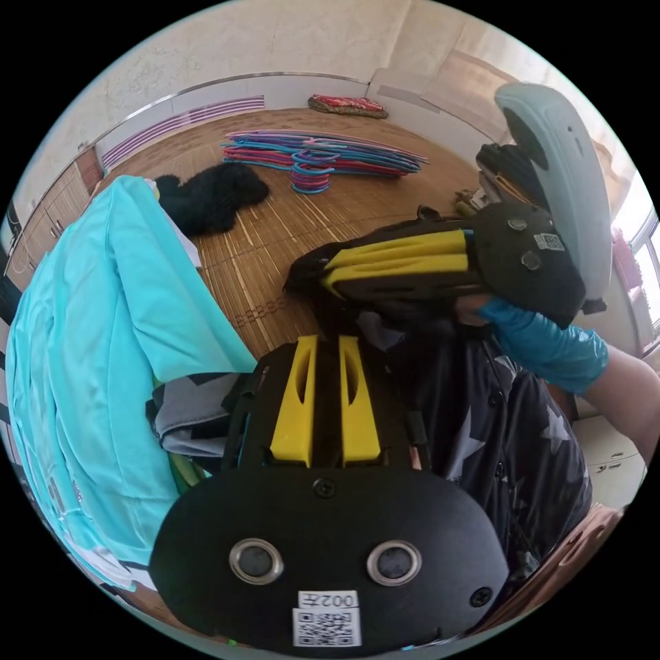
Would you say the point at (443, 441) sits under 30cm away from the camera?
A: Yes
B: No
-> A
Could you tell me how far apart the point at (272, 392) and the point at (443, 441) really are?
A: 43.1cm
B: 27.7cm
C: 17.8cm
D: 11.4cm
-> C
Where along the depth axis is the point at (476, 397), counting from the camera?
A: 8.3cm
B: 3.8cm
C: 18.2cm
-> C
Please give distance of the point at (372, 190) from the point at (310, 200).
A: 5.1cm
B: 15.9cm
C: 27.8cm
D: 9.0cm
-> B
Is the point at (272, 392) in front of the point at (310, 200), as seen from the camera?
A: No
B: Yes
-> B
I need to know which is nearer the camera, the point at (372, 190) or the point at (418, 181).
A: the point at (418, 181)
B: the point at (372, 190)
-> B
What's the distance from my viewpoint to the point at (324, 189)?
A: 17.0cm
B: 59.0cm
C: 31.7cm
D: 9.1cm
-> C
